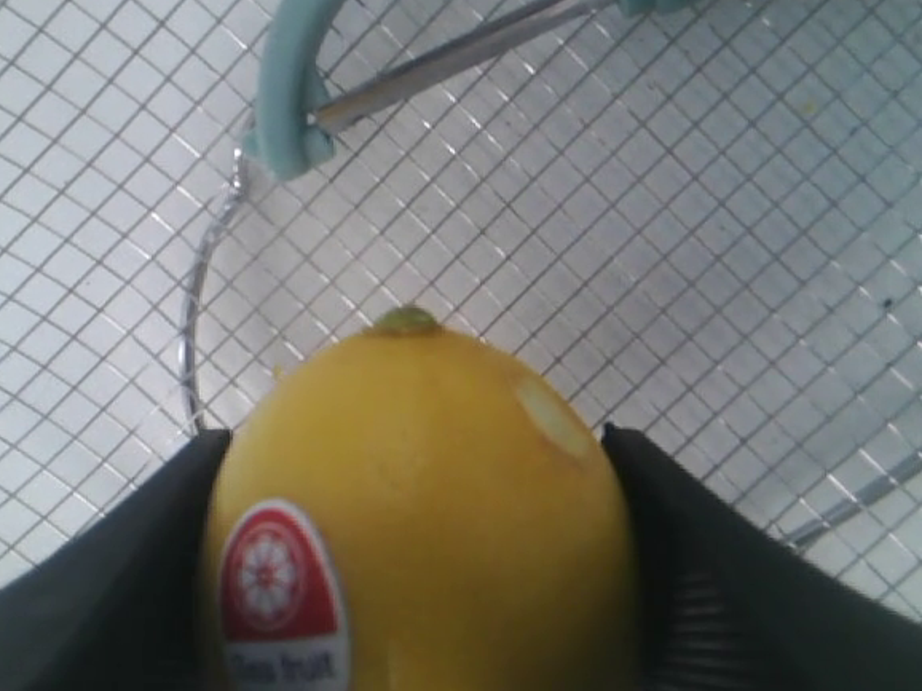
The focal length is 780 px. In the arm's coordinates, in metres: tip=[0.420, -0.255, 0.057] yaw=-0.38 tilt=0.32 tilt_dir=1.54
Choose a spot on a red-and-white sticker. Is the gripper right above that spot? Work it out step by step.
Red-and-white sticker: pixel (279, 589)
Spot straight below the gripper: (420, 485)
Offset right in the picture ≈ -0.012 m
Offset up in the picture ≈ -0.002 m
Picture right, in the arm's axes = (cos(yaw), sin(yaw)) = (cos(-0.38), sin(-0.38)) = (0.929, -0.371)
Picture up, in the arm's axes = (-sin(yaw), cos(yaw)) = (0.371, 0.929)
Move = offset right × picture right + offset up × picture up = -0.012 × (0.929, -0.371) + (-0.002) × (0.371, 0.929) = (-0.012, 0.003) m
Target = tip + move = (0.420, -0.255) + (-0.012, 0.003) = (0.408, -0.252) m
Length of the move = √((-0.012)² + 0.003²) = 0.012 m
Lined up (within 0.02 m)? 0.012 < 0.02, so yes
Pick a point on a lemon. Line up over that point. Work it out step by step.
Lemon: pixel (420, 487)
Spot straight below the gripper: (420, 485)
Offset right in the picture ≈ 0.003 m
Offset up in the picture ≈ 0.010 m
Picture right, in the arm's axes = (cos(yaw), sin(yaw)) = (cos(-0.38), sin(-0.38)) = (0.929, -0.371)
Picture up, in the arm's axes = (-sin(yaw), cos(yaw)) = (0.371, 0.929)
Move = offset right × picture right + offset up × picture up = 0.003 × (0.929, -0.371) + 0.010 × (0.371, 0.929) = (0.006, 0.008) m
Target = tip + move = (0.420, -0.255) + (0.006, 0.008) = (0.426, -0.247) m
Length of the move = √(0.006² + 0.008²) = 0.010 m
Already lined up (within 0.02 m)? 0.010 < 0.02, so yes
